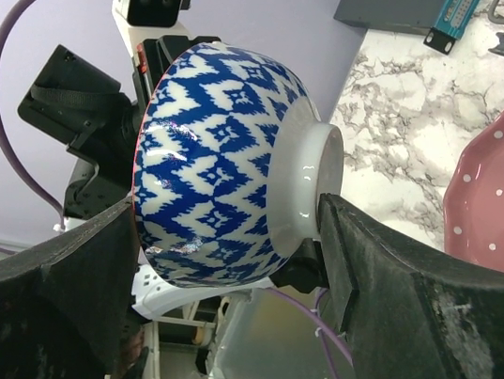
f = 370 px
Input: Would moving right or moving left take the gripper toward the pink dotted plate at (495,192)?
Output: right
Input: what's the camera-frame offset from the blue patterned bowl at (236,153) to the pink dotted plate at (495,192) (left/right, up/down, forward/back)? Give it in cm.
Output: right 21.9 / down 3.2 / forward 19.1
